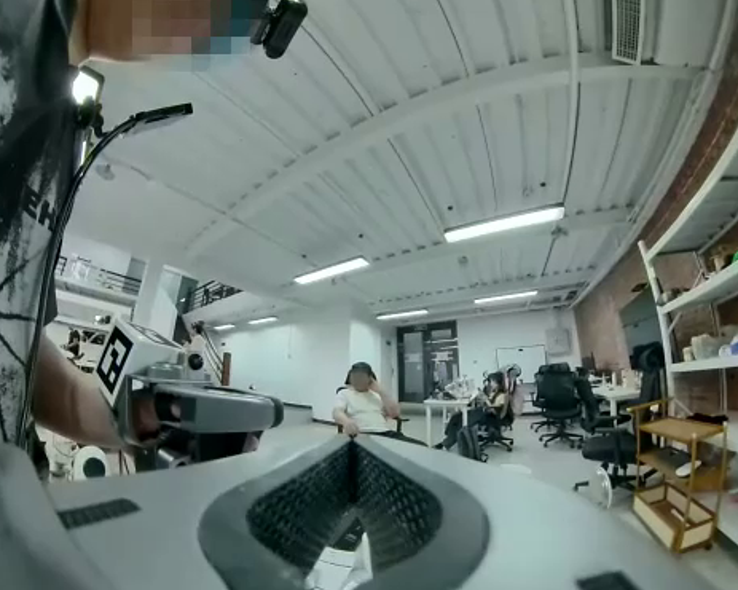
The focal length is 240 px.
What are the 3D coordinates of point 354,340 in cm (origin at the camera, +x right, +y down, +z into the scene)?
(-31.3, 99.3, 517.1)

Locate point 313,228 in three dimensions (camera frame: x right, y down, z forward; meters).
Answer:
(-0.714, -0.864, 3.029)

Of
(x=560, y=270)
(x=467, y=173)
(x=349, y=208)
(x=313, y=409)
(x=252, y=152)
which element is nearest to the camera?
(x=252, y=152)

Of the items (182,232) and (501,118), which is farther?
(182,232)

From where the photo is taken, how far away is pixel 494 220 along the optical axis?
7.204 ft

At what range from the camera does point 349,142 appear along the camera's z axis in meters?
1.69

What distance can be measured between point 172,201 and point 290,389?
183.55 inches

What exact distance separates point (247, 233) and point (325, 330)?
2.98 meters

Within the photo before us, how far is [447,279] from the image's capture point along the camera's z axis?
4.59m

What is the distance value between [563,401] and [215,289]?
7.73 meters

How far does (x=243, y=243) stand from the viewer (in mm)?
3249

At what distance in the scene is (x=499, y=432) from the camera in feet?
10.50

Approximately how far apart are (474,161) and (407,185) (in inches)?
26.84

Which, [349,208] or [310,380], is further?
[310,380]

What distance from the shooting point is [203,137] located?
5.289 feet

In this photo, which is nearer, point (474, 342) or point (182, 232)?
point (182, 232)

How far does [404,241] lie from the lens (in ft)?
11.01

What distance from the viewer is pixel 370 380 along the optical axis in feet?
7.45

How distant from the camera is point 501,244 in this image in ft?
9.66

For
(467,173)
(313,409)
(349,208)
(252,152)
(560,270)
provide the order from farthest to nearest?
1. (313,409)
2. (560,270)
3. (349,208)
4. (467,173)
5. (252,152)

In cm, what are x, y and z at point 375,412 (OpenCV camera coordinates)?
(6.6, 107.4, 204.7)

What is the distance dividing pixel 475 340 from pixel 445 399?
8.427 feet

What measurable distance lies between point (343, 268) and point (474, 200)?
176.2cm
